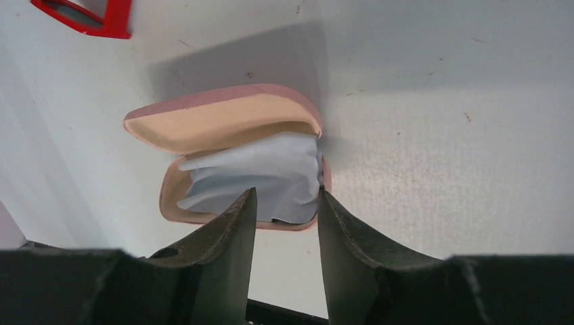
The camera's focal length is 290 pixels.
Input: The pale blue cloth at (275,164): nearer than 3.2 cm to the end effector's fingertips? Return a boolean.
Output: False
